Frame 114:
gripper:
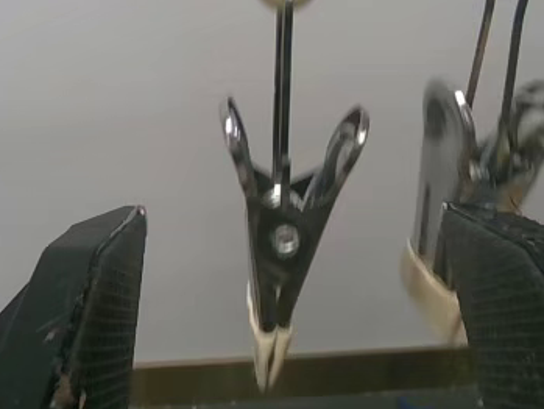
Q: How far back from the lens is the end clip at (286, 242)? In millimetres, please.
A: 193 mm.
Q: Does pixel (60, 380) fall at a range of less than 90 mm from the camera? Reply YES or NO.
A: YES.
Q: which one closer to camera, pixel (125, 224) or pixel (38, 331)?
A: Pixel (38, 331).
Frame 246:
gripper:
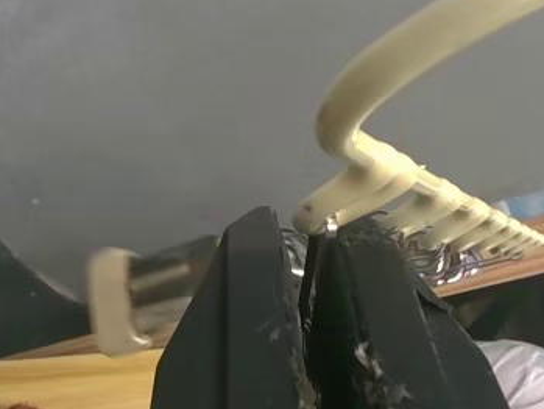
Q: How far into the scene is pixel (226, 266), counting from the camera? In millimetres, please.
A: 76 mm.
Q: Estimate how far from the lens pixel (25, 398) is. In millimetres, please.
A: 327 mm.
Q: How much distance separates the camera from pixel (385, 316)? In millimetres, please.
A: 68 mm.
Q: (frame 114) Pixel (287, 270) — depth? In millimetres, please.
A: 197 mm.
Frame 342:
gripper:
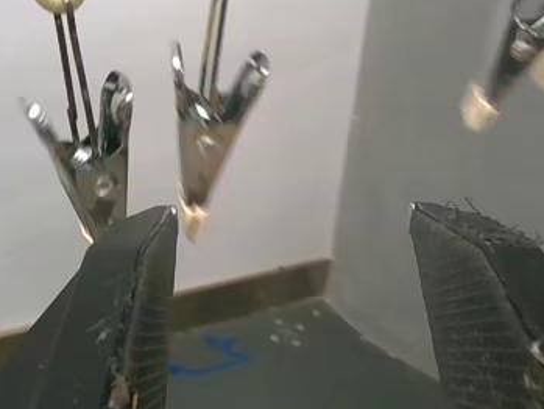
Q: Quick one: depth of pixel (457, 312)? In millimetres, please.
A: 86 mm.
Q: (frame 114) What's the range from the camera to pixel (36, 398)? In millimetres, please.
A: 58 mm.
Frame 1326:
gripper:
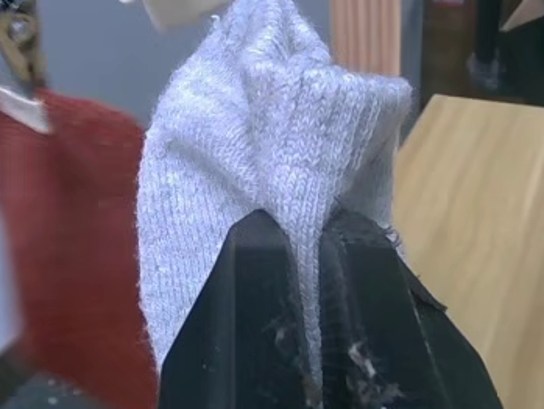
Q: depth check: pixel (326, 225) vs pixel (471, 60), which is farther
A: Pixel (471, 60).
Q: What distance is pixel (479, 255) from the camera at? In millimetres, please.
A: 360 mm.
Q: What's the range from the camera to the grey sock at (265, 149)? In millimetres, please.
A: 94 mm.
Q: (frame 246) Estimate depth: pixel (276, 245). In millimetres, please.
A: 80 mm.
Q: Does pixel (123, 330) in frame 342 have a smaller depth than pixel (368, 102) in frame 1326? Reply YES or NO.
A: YES.
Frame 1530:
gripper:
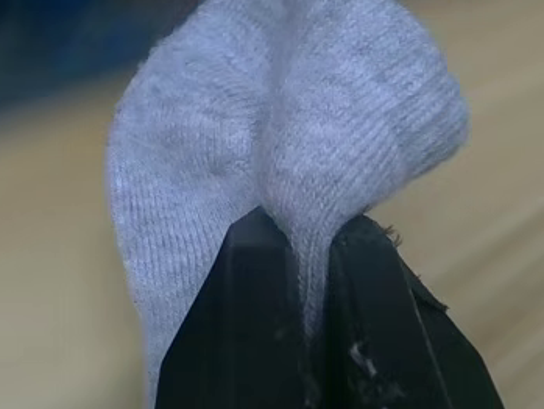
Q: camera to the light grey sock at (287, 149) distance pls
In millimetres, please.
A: 83 mm.
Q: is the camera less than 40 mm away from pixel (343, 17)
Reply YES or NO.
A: NO.
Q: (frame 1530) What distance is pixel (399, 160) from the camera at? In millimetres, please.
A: 83 mm.
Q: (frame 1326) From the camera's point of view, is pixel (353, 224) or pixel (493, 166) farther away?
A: Pixel (493, 166).
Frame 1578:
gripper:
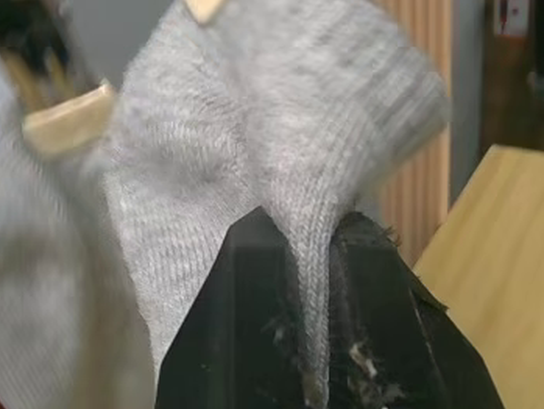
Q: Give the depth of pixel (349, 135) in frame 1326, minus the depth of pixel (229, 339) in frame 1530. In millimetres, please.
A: 24 mm.
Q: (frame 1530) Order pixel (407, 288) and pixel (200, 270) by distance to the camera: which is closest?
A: Pixel (407, 288).
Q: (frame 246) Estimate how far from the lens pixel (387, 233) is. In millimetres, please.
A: 85 mm.
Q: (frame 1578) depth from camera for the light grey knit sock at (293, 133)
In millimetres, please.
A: 85 mm.
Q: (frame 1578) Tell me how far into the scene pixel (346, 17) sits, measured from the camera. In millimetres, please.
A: 88 mm.
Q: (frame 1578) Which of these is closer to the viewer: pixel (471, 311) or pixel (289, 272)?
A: Pixel (289, 272).
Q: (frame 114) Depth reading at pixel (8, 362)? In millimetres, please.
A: 63 mm.
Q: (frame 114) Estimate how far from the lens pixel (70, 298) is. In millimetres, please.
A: 70 mm.
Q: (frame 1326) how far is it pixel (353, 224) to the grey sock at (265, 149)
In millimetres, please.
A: 19 mm.
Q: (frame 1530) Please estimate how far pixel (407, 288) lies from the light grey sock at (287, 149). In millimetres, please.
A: 25 mm.
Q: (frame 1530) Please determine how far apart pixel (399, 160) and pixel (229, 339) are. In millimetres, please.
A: 35 mm.
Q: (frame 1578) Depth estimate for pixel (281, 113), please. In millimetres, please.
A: 88 mm.
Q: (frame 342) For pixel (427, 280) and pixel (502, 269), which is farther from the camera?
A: Pixel (427, 280).
